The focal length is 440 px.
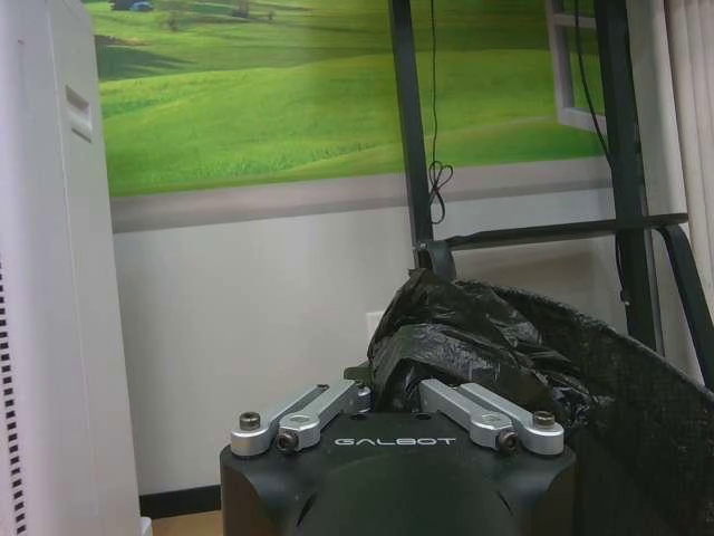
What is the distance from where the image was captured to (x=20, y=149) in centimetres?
55.8

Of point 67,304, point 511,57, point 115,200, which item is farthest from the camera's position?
point 511,57

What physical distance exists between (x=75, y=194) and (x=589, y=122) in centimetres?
118.8

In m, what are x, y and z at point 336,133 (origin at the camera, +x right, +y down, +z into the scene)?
(-0.051, -0.353, 1.089)

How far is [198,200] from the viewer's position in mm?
1058

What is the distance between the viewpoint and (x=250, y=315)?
1069mm

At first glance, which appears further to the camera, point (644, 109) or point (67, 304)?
point (644, 109)

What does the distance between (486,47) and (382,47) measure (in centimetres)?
27.4

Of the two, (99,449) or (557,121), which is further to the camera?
(557,121)

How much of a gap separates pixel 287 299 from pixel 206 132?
0.449 m

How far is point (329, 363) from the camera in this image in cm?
108.7

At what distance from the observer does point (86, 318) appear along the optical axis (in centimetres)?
67.9

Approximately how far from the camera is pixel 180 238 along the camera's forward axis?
1054 millimetres

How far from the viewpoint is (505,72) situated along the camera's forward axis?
1131 mm

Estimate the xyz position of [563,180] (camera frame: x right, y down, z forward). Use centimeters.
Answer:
(54.2, -25.1, 114.6)

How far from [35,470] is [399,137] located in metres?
0.954

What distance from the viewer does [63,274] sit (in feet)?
2.040

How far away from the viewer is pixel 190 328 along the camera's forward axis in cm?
105.6

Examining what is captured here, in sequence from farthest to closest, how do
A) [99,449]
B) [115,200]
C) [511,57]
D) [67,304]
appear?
[511,57] > [115,200] > [99,449] > [67,304]

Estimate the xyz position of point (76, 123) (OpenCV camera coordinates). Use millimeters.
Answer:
(-451, -246, 703)

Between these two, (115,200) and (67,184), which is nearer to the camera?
(67,184)

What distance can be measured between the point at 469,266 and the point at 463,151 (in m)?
0.294

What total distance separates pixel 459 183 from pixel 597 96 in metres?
0.449
